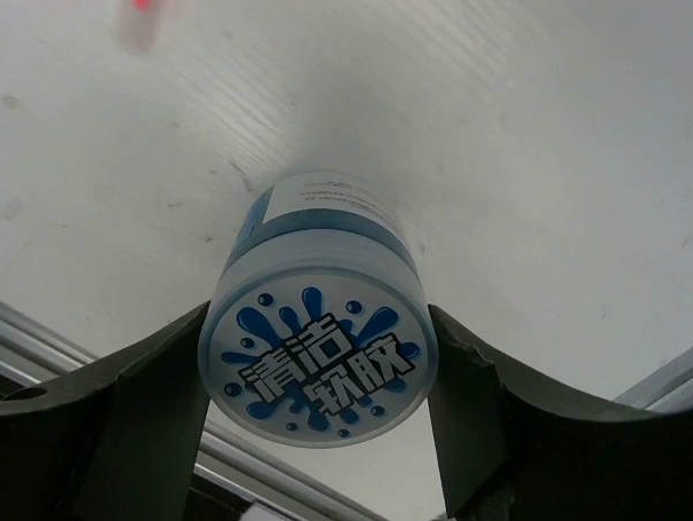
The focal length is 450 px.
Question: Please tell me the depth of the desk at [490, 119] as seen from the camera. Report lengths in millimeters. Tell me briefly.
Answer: Along the camera's viewing axis, the desk at [490, 119] is 184 mm out.

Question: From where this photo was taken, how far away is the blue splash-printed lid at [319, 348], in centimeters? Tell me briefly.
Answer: The blue splash-printed lid at [319, 348] is at a depth of 11.6 cm.

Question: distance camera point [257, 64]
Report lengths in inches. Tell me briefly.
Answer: From the lens, point [257, 64] is about 7.0 in away.

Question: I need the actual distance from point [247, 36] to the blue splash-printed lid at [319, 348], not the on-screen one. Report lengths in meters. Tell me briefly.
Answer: The real-world distance between point [247, 36] and the blue splash-printed lid at [319, 348] is approximately 0.128 m.

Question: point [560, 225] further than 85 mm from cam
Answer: Yes.

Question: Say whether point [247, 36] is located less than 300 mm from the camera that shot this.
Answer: Yes.

